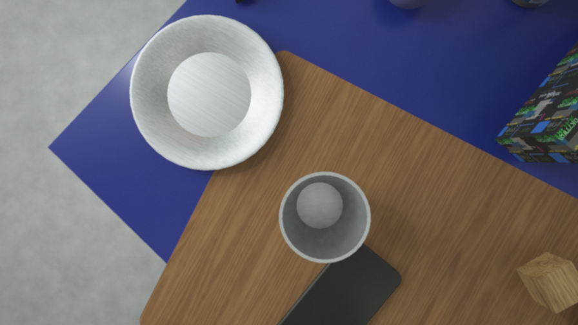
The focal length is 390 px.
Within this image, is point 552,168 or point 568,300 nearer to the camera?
point 568,300

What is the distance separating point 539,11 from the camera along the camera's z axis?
1.355ft

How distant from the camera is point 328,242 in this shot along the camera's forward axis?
375mm

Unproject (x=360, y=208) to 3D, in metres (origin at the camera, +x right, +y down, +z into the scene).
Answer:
(0.065, 0.042, 0.352)

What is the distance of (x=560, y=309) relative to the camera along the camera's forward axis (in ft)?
1.25

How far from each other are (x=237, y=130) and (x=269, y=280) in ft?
0.55

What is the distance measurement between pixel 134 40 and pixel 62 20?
0.22 m

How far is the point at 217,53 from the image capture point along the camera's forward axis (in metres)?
0.42

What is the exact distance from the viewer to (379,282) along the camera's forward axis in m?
0.41

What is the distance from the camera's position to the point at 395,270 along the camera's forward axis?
16.27 inches

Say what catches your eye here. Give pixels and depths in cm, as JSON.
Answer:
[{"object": "cup", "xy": [324, 217], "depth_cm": 41.7}, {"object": "block", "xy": [551, 281], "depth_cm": 37.9}, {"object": "plate", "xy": [206, 92], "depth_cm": 41.8}]

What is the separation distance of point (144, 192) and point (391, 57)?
0.31 m

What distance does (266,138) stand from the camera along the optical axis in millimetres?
404

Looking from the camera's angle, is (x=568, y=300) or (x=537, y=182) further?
(x=537, y=182)

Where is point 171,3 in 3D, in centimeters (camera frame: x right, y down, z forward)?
(-34.3, -46.3, 113.2)

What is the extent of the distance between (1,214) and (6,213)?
0.01 m

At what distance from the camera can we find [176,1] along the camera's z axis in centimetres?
113.1
